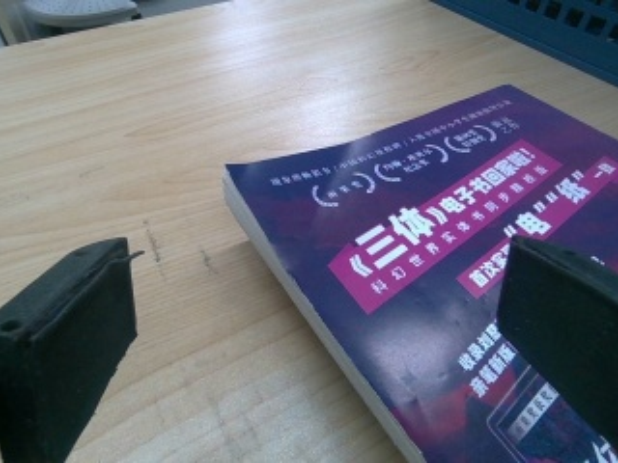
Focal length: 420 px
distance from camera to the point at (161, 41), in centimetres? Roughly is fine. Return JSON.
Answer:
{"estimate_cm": 35}
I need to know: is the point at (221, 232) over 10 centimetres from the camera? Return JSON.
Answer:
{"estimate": true}
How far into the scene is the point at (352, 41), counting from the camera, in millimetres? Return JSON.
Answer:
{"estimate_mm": 358}
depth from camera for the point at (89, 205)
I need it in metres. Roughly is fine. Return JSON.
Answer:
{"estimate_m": 0.21}
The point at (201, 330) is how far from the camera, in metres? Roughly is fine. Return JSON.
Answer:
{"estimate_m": 0.17}
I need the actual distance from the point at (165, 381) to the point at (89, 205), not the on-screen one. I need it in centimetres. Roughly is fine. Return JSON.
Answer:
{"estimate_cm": 11}
